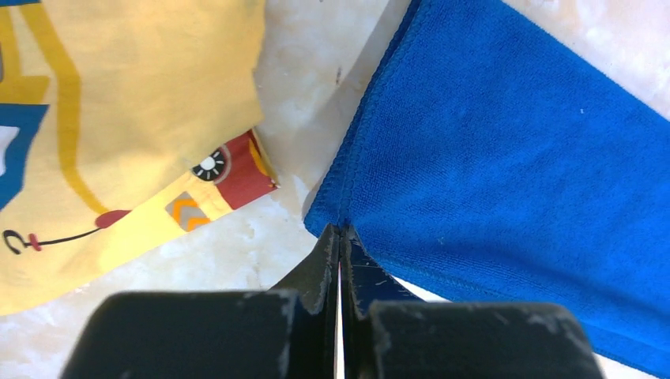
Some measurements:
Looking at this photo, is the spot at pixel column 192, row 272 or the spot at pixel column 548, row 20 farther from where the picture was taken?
The spot at pixel column 192, row 272.

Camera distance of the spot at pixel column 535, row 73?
Approx. 0.176 metres.

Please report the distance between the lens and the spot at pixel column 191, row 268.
Approx. 0.194 metres.

